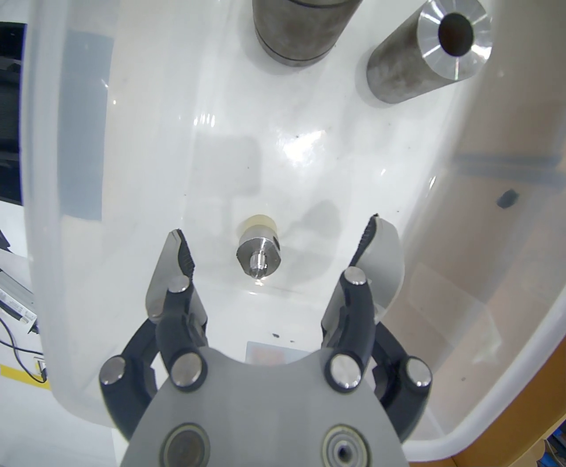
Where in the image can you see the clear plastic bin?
[66, 176]

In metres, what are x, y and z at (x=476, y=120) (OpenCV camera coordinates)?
(0.130, -0.069, 0.127)

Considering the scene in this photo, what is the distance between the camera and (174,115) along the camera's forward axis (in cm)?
13.0

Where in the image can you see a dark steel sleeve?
(300,31)

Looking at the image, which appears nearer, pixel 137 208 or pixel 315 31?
pixel 315 31

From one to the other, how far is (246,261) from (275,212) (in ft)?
0.172

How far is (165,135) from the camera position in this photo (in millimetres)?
133

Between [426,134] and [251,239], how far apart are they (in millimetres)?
140

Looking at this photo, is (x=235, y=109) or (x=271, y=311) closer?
(x=235, y=109)

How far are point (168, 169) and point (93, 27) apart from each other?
0.092m

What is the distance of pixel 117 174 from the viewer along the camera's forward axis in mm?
139

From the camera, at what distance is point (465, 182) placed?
0.128m

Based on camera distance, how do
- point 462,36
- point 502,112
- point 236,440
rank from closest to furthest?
point 236,440, point 462,36, point 502,112

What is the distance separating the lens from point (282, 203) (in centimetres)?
15.3

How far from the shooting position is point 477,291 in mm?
108

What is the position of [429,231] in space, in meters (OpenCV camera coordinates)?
(0.111, 0.005, 0.150)

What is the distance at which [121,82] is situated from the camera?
0.122 meters

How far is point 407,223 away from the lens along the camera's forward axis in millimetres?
162

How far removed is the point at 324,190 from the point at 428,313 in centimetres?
10.9

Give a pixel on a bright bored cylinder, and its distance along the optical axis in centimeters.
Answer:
(424,52), 8.1 centimeters
